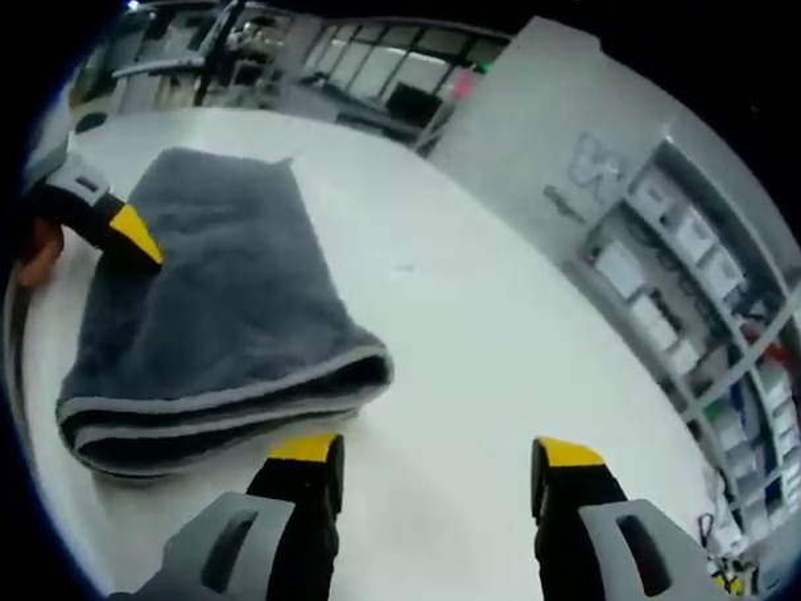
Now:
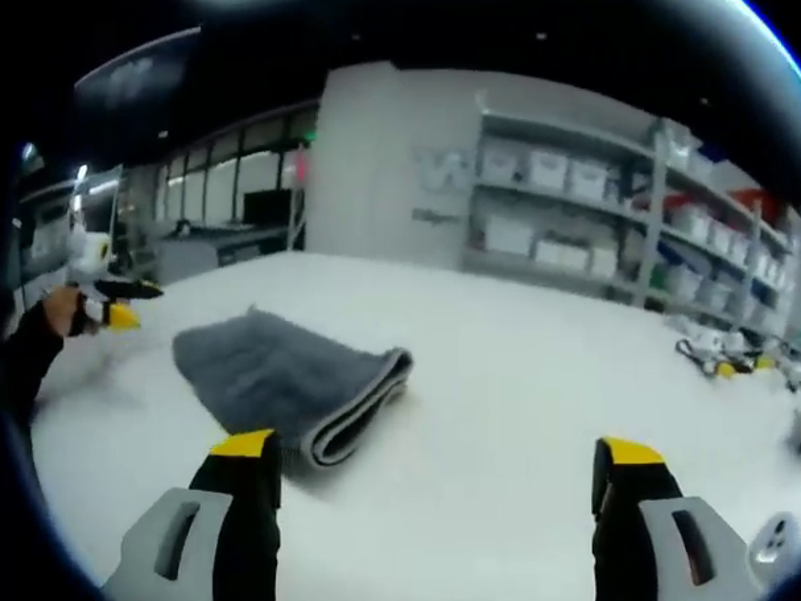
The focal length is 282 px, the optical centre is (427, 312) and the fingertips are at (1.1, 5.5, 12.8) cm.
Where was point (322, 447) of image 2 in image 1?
[89, 436]
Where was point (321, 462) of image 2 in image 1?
[79, 458]
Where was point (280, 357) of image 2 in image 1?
[230, 231]
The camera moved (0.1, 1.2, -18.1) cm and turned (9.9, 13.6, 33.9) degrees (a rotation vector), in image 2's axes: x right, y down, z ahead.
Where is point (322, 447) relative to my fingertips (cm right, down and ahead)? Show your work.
Match in image 1: (89, 436)
Lens distortion: too large to triangulate
Depth by eye ≈ 18.0 cm
Right of the camera ≈ -7.8 cm
Down from the camera ≈ 9.9 cm
Offset = (right, down, depth) - fingertips = (-7.8, 9.9, 18.0) - (1.1, 5.5, 12.8) = (-8.9, 4.4, 5.2) cm
Between the fingers? no
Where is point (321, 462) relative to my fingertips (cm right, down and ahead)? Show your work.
Match in image 1: (79, 458)
Lens distortion: too large to triangulate
Depth by eye ≈ 17.8 cm
Right of the camera ≈ -8.0 cm
Down from the camera ≈ 11.2 cm
Offset = (right, down, depth) - fingertips = (-8.0, 11.2, 17.8) - (1.1, 5.5, 12.8) = (-9.1, 5.7, 5.0) cm
Between the fingers? no
